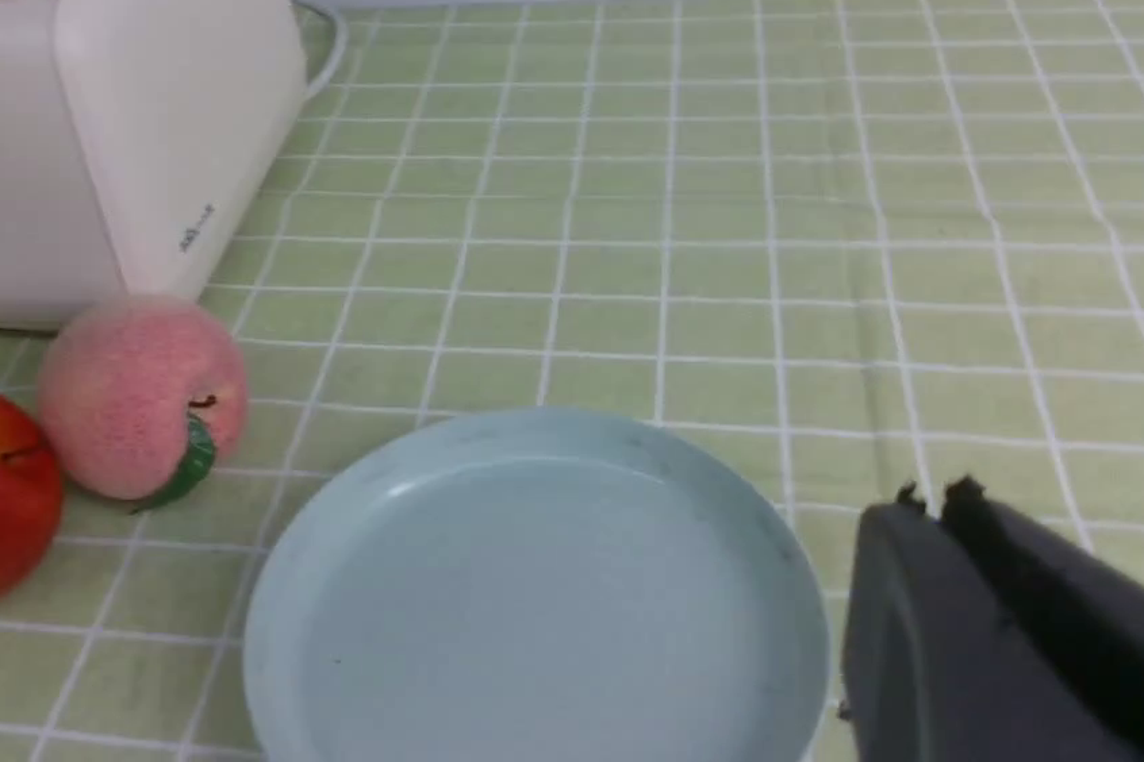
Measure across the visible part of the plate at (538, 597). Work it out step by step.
True size ≈ 18.7 cm
Edge pixels: (257, 585), (817, 585)
Apparent size = 817 − 257 = 560 px
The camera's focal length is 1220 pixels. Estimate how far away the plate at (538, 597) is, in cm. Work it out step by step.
Distance = focal length × true size / apparent size = 1220 × 18.7 / 560 = 40.7 cm
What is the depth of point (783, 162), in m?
0.623
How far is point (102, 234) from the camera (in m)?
0.491
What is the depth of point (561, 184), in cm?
63.0
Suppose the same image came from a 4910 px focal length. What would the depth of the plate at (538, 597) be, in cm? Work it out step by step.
Distance = focal length × true size / apparent size = 4910 × 18.7 / 560 = 164.0 cm
